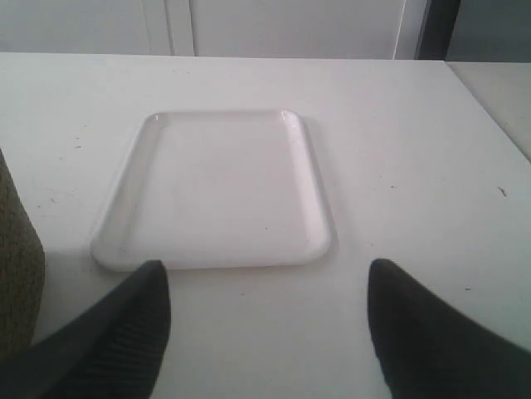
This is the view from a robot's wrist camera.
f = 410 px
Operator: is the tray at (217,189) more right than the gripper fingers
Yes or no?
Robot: No
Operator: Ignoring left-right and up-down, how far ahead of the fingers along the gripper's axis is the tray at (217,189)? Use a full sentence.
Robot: Counting only the direction the gripper points, the tray at (217,189) is ahead of the jaw tips by 27.0 centimeters.
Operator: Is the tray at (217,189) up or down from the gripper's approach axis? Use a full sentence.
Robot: For pointing at the tray at (217,189), the required vertical shift in the gripper's frame is down.
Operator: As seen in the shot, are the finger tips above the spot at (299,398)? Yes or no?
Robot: Yes.
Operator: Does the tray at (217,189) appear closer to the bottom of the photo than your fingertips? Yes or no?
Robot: No.
